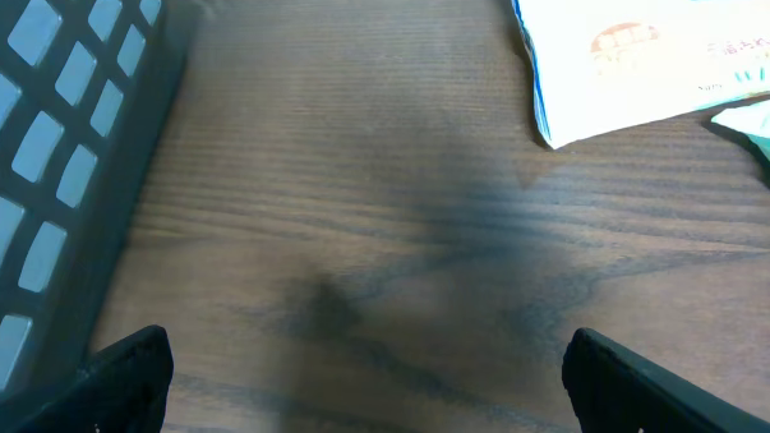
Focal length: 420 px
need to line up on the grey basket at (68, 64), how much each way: 11.6 centimeters left and 5.1 centimeters up
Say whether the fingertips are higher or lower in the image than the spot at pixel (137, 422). higher
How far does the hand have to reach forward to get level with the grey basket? 9.8 centimeters
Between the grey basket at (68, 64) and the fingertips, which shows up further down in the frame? the fingertips
